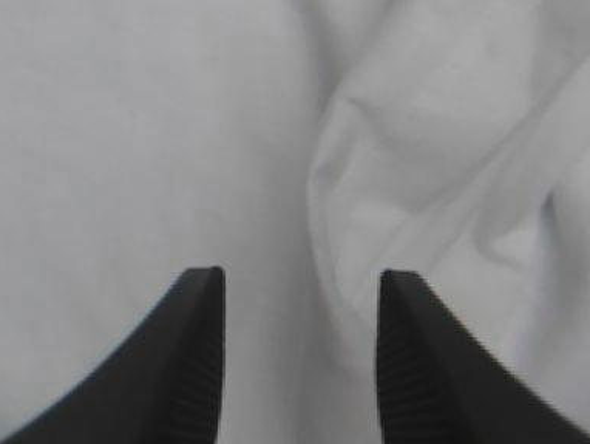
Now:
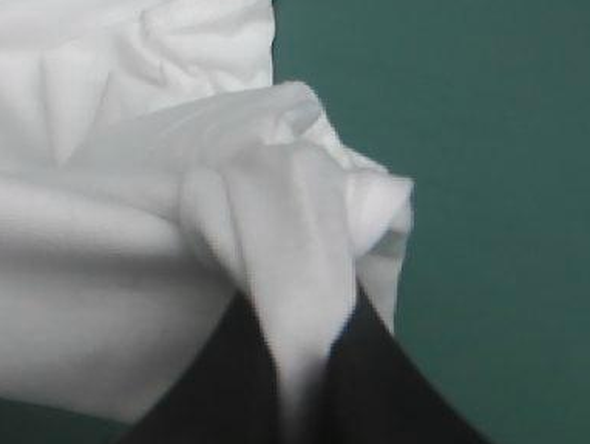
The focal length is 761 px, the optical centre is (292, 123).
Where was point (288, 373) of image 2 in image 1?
moved
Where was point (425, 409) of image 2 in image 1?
on the gripper
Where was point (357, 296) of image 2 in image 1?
on the gripper
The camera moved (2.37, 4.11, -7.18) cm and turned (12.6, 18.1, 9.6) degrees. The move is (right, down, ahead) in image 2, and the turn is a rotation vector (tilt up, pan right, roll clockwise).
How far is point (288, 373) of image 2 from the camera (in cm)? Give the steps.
In image 1: it moved, so can't triangulate
Estimated depth: about 9.4 cm
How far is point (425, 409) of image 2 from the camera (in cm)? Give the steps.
In image 1: it moves with the camera, so can't triangulate
Estimated depth: about 8.0 cm
